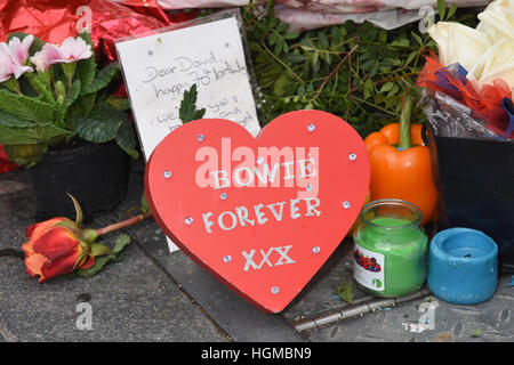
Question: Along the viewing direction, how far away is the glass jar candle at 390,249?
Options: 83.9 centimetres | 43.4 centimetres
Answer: 83.9 centimetres

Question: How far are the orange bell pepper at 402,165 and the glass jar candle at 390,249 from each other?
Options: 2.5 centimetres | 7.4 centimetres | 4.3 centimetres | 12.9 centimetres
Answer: 12.9 centimetres

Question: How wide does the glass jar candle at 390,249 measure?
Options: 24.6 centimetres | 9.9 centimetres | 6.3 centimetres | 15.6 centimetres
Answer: 6.3 centimetres

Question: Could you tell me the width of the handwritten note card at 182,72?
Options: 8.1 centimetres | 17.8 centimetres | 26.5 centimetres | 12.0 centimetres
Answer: 12.0 centimetres

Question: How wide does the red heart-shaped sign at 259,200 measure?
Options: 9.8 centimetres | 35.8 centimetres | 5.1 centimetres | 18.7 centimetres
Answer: 18.7 centimetres

